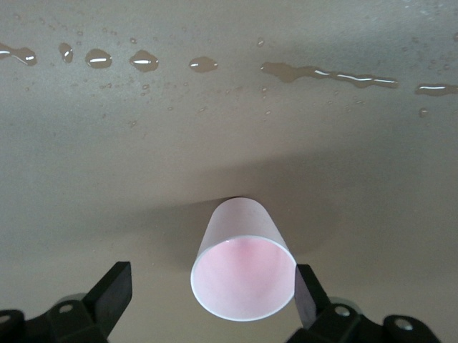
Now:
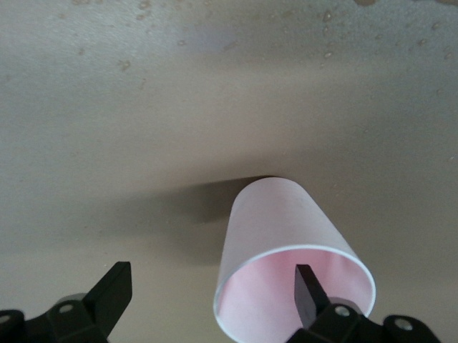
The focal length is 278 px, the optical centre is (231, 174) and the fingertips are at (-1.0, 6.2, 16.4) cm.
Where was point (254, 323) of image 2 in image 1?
[224, 301]
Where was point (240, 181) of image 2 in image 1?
[216, 201]
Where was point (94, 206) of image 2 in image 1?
[101, 220]
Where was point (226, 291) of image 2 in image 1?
[200, 275]
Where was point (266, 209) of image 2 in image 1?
[229, 218]
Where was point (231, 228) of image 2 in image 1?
[206, 234]
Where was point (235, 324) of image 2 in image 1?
[211, 303]
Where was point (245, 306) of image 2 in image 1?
[217, 289]
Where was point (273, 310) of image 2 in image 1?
[238, 293]
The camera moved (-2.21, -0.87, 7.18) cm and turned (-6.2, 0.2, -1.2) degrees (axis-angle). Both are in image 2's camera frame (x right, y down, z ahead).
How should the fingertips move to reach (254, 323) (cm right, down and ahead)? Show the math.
Same point in image 1: (224, 301)
Lens distortion: small
Corrected for the turn = (224, 301) rotated by (6.2, -0.2, 1.2) degrees = (221, 266)
Disparity in y = 266 − 323 = -57 px
Pixels from centre = 266 − 174 = 92 px
Depth = (focal length × move down − pixels from centre × move ahead) / disparity = (278 × (-0.87) − 92 × 7.18) / (-57) = (-241.86 − 660.56) / (-57) = -902.42 / (-57) = 15.8 cm
Right of the camera = (x − centre x) × depth / focal length = (254 − 231) × 15.8 / 278 = 1.3 cm
Down from the camera = (y − centre y) × depth / focal length = (323 − 174) × 15.8 / 278 = 8.5 cm
From the fingertips = (right, down, depth) − fingertips = (1.3, 8.5, 15.8) − (-1.0, 6.2, 16.4) = (2.3, 2.3, -0.6) cm
Would the fingertips close on that exact spot? no
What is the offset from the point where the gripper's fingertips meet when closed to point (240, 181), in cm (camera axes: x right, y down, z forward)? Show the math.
Same point in image 1: (216, 201)
Lens distortion: small
Corrected for the turn = (216, 201) rotated by (6.2, -0.2, 1.2) degrees = (215, 171)
Disparity in x = 215 − 240 = -25 px
Pixels from centre = 215 − 231 = -16 px
Depth = (focal length × move right − pixels from centre × move ahead) / disparity = (278 × (-2.21) − (-16) × 7.18) / (-25) = (-614.38 − (-114.88)) / (-25) = -499.5 / (-25) = 20.0 cm
Right of the camera = (x − centre x) × depth / focal length = (240 − 231) × 20.0 / 278 = 0.6 cm
Down from the camera = (y − centre y) × depth / focal length = (181 − 174) × 20.0 / 278 = 0.5 cm
From the fingertips = (right, down, depth) − fingertips = (0.6, 0.5, 20.0) − (-1.0, 6.2, 16.4) = (1.6, -5.7, 3.6) cm
Would the fingertips close on that exact spot? no
